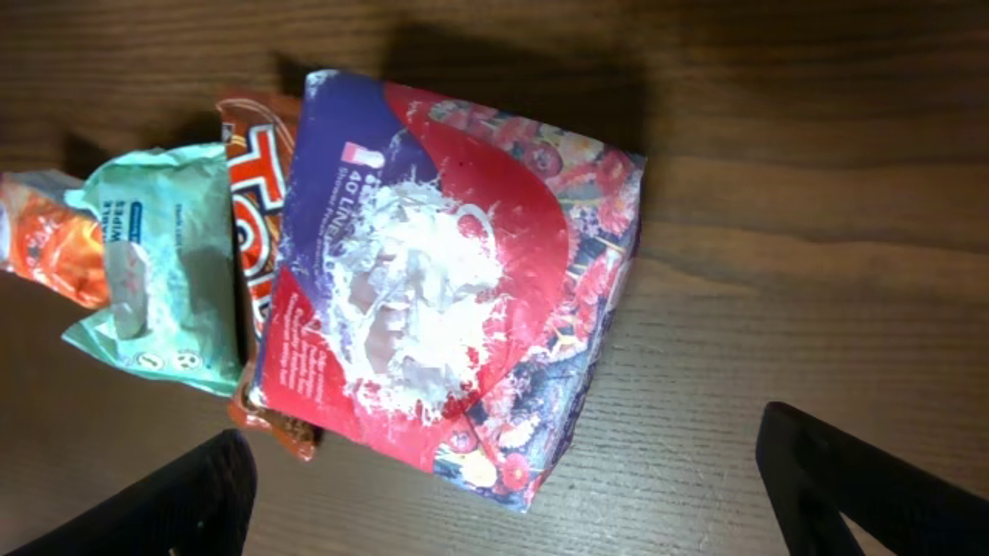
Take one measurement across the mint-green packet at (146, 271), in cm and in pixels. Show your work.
Physical size ≈ 10.7 cm
Endpoints: (139, 151), (153, 378)
Size in the image = √((153 − 139)² + (378 − 151)²) = 227 px
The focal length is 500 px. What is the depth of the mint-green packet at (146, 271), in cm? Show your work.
Distance = focal length × physical size ÷ size in the image = 500 × 10.7 ÷ 227 = 23.6 cm
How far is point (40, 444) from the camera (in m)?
0.33
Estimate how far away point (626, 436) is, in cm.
21.3
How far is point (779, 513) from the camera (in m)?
0.09
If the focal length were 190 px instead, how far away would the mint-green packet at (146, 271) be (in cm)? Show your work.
Distance = focal length × physical size ÷ size in the image = 190 × 10.7 ÷ 227 = 9.0 cm
